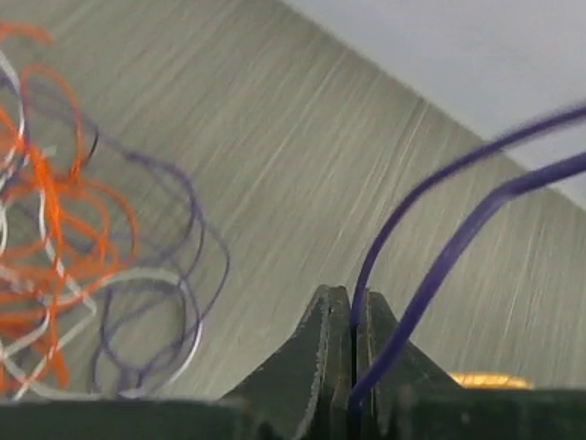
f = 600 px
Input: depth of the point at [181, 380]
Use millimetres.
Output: The camera is 354 millimetres from the point at [181, 380].
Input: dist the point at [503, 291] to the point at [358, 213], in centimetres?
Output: It comes to 13.6 centimetres.
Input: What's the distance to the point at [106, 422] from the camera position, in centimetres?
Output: 3.5 centimetres or so.
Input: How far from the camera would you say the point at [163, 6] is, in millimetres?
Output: 489 millimetres.
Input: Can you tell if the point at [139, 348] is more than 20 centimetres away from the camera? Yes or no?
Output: yes
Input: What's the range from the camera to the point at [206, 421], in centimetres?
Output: That's 3.4 centimetres.
